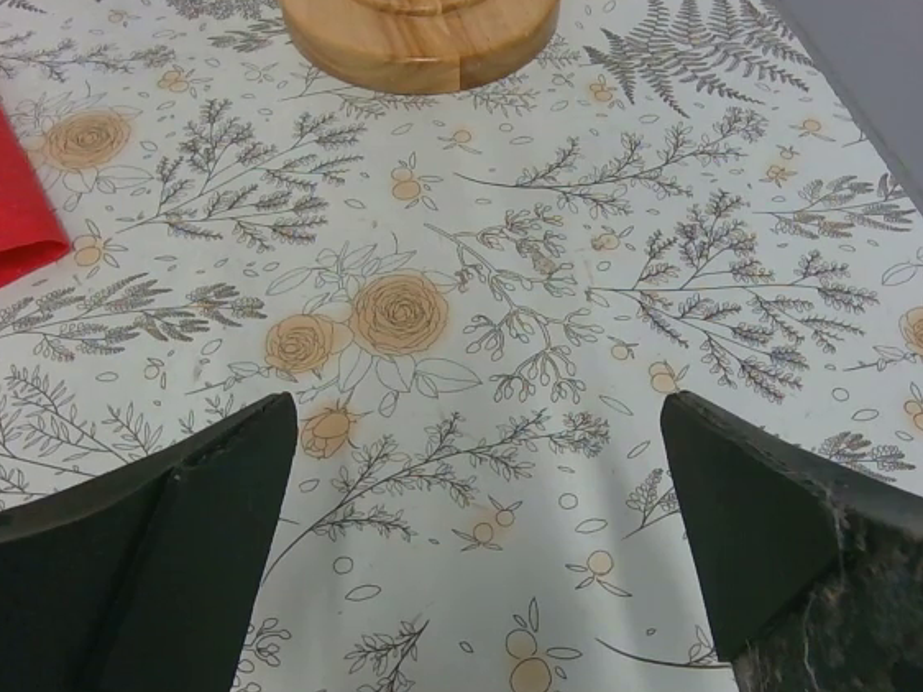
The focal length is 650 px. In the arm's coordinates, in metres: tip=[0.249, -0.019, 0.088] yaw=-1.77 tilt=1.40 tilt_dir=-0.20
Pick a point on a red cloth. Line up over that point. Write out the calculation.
Red cloth: pixel (7, 234)
Spot straight below the gripper: (475, 507)
Offset right in the picture ~ -0.189 m
Offset up in the picture ~ 0.103 m
Picture right, in the arm's axes = (cos(yaw), sin(yaw)) = (cos(-1.77), sin(-1.77)) = (-0.198, -0.980)
Picture up, in the arm's axes = (-sin(yaw), cos(yaw)) = (0.980, -0.198)
Move = offset right * picture right + offset up * picture up = -0.189 * (-0.198, -0.980) + 0.103 * (0.980, -0.198) = (0.138, 0.165) m
Target = tip + move = (0.249, -0.019) + (0.138, 0.165) = (0.387, 0.146) m
Distance to move = sqrt(0.138**2 + 0.165**2) = 0.215 m
Already lined up (within 0.02 m)? 0.215 >= 0.02, so no
